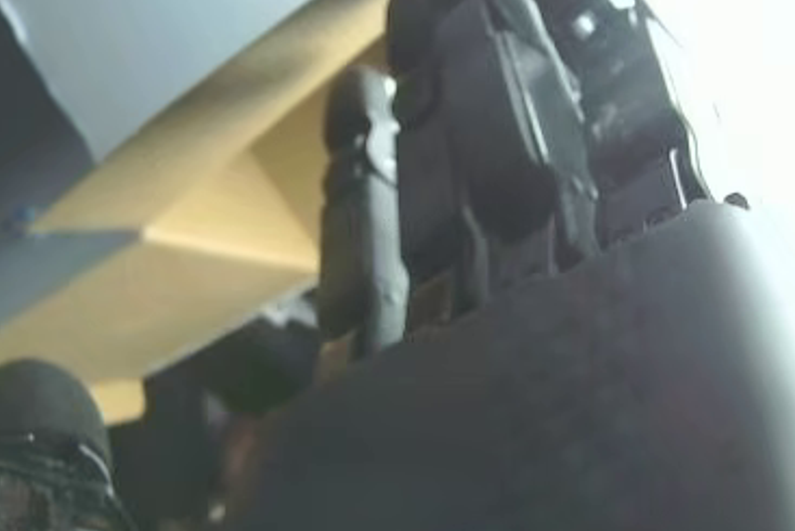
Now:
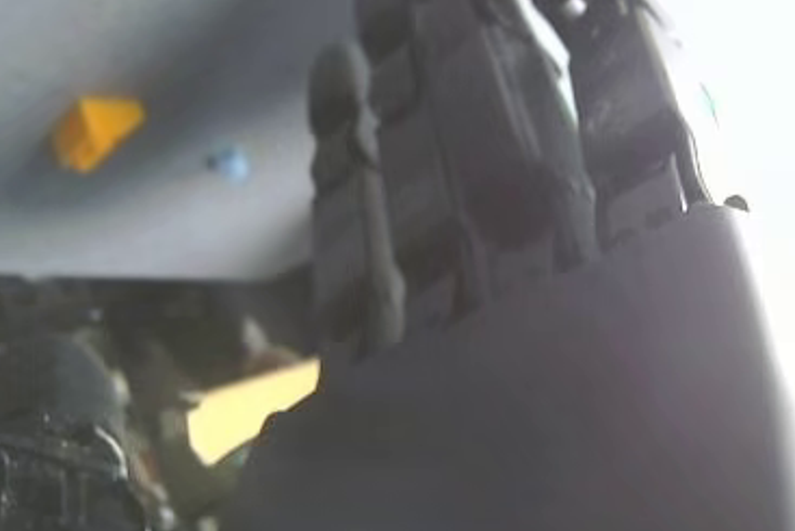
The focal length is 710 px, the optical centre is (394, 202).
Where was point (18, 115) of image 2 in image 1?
out of view
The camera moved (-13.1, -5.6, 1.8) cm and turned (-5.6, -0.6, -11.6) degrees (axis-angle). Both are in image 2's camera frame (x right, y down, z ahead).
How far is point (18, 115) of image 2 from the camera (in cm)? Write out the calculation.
Match in image 1: out of view, so can't triangulate
Depth ≈ 32.4 cm
